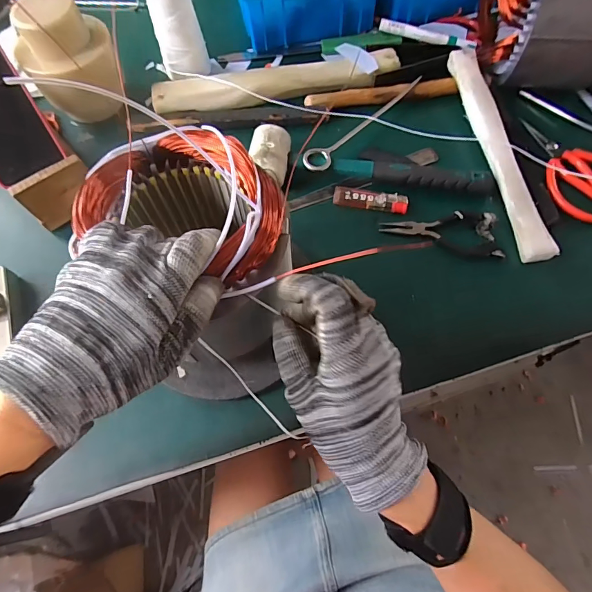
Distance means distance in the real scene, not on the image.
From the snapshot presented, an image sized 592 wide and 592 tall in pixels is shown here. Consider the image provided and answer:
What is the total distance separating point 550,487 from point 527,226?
819mm

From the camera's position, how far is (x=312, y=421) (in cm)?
24.1

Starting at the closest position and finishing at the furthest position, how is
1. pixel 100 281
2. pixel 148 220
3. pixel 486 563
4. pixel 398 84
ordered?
1. pixel 100 281
2. pixel 486 563
3. pixel 148 220
4. pixel 398 84

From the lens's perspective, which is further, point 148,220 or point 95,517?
point 95,517

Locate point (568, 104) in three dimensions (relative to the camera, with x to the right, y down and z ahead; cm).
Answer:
(36.0, -25.4, 51.7)

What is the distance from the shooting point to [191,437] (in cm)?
36.7

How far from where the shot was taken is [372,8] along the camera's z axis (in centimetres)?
56.8

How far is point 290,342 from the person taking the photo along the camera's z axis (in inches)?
10.07

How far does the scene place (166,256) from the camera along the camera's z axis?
22.6 cm

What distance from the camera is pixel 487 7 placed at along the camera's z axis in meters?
0.510

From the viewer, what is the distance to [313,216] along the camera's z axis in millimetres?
461

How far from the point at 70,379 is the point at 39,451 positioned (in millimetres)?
41

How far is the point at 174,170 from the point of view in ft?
1.033

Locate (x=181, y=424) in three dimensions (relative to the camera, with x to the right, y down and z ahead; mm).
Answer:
(-108, 121, 369)

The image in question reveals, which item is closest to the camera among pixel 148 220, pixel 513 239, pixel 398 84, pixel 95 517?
pixel 148 220

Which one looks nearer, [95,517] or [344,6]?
[344,6]

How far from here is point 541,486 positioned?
0.945 meters

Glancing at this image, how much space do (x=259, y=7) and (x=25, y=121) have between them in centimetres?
33.4

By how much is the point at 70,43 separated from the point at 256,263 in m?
0.419

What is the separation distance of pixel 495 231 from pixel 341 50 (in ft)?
1.077

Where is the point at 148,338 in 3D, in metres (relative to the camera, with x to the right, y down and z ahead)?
(-0.078, 0.023, 0.207)

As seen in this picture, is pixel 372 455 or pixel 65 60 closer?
pixel 372 455

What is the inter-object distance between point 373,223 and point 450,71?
0.241 m
